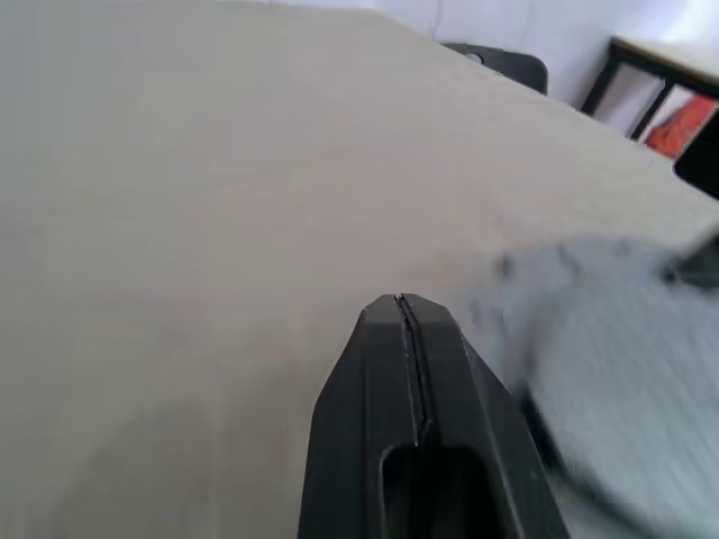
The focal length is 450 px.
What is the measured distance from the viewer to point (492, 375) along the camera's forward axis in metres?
0.067

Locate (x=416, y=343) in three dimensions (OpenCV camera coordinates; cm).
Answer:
(0.9, 1.2, 7.2)

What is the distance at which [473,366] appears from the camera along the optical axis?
0.222 feet

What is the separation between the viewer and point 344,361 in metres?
0.074

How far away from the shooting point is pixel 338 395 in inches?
2.61

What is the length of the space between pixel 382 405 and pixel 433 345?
1.5cm

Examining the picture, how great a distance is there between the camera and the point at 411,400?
0.063 meters

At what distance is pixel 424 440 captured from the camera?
59 mm

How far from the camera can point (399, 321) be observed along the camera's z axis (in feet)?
0.254

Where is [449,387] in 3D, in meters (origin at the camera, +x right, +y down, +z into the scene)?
(0.013, 0.017, 0.064)

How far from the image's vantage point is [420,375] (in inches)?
2.62

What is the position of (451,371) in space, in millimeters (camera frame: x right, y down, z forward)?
(14, 15, 67)

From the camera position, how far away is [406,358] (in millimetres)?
69
